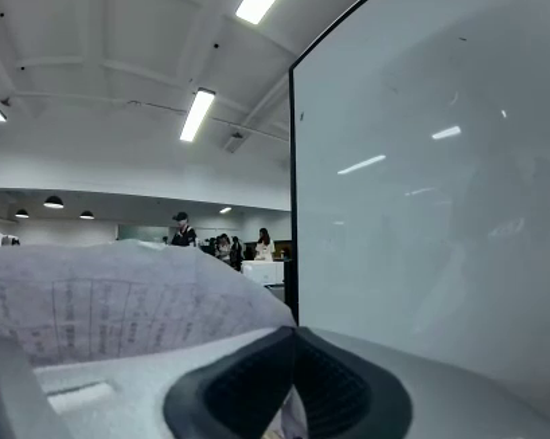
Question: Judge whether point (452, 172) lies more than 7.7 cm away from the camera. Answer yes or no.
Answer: yes

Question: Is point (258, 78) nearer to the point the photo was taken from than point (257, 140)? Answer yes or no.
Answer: yes

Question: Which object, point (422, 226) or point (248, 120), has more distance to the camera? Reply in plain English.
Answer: I'd go with point (248, 120).

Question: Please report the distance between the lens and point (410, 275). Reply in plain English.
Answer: I'd estimate 23.3 cm.

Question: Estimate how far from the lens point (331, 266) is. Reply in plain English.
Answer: It's roughly 37.3 cm from the lens.

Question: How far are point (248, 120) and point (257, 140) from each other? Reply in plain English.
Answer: Roughly 78.3 cm.

